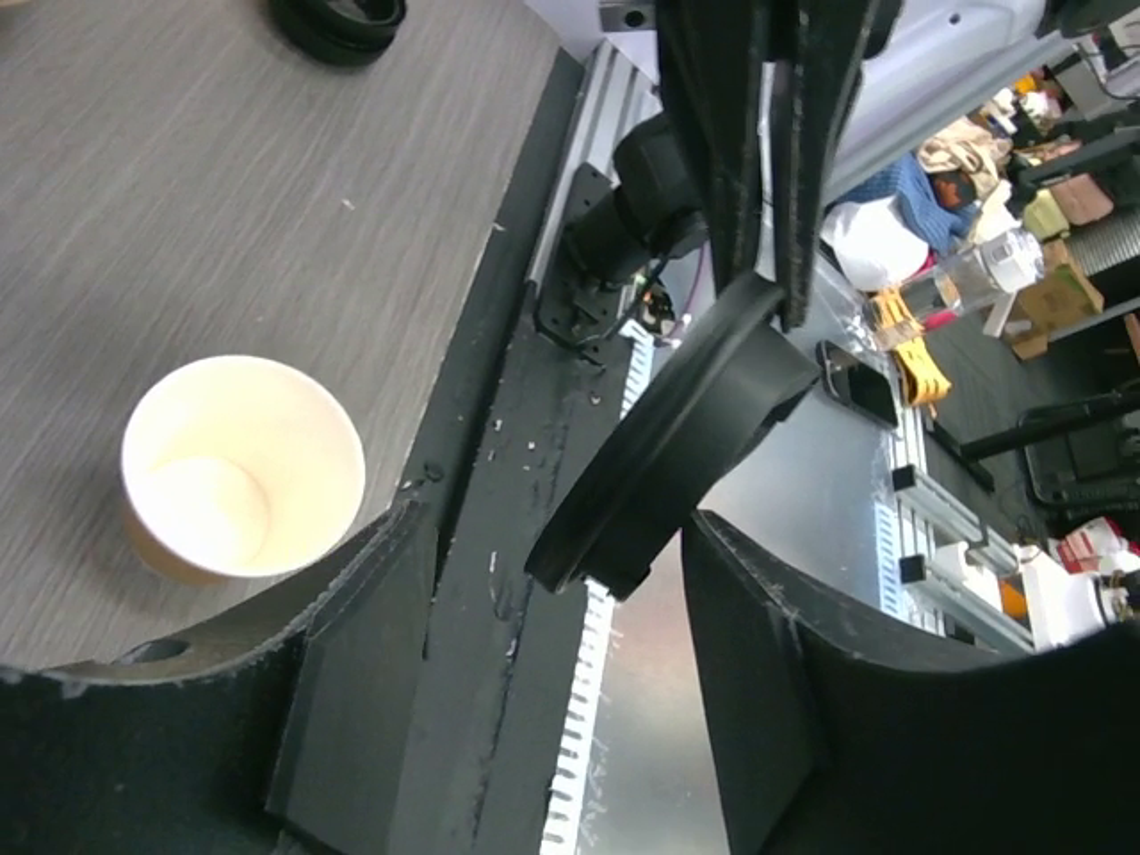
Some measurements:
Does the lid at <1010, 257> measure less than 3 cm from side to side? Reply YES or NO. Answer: NO.
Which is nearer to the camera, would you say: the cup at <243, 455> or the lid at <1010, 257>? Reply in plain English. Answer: In the comparison between the cup at <243, 455> and the lid at <1010, 257>, the closer to the camera is the cup.
